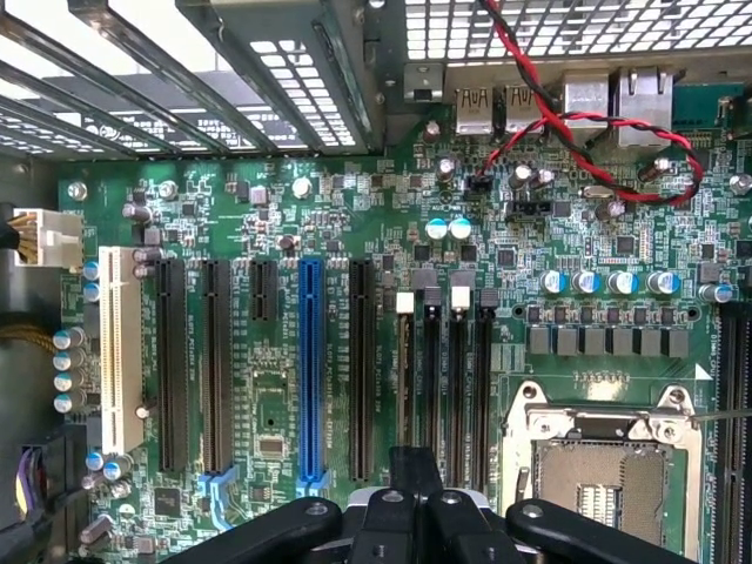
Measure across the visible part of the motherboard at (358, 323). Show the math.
Real size ~ 28.0 cm
Opposite edges: (64, 323), (744, 323)
Size in pixels = 744 - 64 = 680 px
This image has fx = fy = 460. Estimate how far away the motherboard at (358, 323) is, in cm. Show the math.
Distance from the camera = focal length * real size / size in pixels = 460 * 28.0 / 680 = 18.9 cm
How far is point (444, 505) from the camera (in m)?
0.10
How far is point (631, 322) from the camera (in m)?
0.18
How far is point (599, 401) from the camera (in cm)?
18.5
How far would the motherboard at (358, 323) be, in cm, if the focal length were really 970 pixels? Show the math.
Distance from the camera = focal length * real size / size in pixels = 970 * 28.0 / 680 = 39.9 cm
